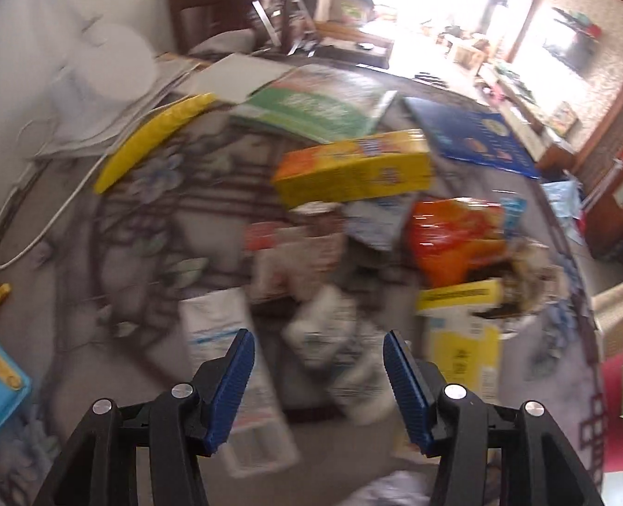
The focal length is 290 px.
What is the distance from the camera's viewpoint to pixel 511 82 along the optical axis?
2186 mm

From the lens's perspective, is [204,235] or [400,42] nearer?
[204,235]

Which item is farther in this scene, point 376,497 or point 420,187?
point 420,187

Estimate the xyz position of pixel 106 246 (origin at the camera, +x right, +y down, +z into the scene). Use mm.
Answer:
(-206, -9, 233)

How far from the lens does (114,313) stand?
20.1 centimetres

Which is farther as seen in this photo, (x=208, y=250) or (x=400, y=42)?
(x=400, y=42)

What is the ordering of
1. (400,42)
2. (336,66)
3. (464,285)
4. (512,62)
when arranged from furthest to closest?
(400,42) → (512,62) → (336,66) → (464,285)

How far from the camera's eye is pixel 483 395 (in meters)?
0.168

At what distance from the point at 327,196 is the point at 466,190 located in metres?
0.217

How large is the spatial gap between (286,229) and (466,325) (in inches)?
6.03

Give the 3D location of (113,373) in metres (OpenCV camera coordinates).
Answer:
(-0.161, 0.094, 0.174)

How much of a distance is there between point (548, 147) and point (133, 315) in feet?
9.026

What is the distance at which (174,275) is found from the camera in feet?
0.746

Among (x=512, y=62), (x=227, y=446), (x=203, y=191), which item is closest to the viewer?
(x=227, y=446)

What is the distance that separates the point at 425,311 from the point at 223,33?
786mm

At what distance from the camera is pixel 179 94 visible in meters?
0.390

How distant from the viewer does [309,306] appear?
0.184 metres

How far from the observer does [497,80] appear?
2.299 metres

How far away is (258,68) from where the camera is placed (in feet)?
1.469

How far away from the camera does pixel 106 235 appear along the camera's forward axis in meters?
0.239

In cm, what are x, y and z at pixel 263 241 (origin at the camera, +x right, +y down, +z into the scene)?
(-3.4, -0.8, 20.3)

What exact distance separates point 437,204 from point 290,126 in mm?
203

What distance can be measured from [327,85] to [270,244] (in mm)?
356
